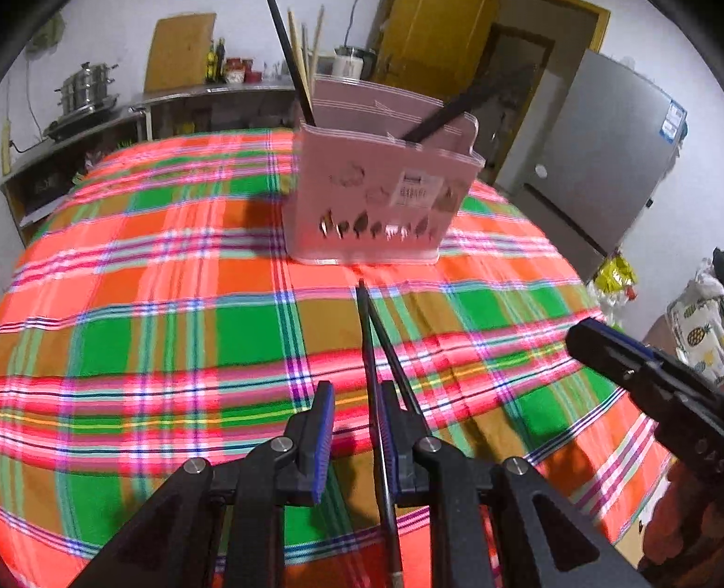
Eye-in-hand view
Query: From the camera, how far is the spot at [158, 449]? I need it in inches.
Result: approx. 4.3 inches
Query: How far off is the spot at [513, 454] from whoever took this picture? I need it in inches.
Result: approx. 6.0 inches
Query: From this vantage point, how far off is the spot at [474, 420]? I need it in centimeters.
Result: approx. 16.7 centimeters
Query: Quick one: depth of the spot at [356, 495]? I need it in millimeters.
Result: approx. 123 millimeters
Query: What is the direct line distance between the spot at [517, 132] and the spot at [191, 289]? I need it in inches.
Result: approx. 129.5 inches
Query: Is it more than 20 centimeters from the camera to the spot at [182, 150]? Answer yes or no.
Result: yes
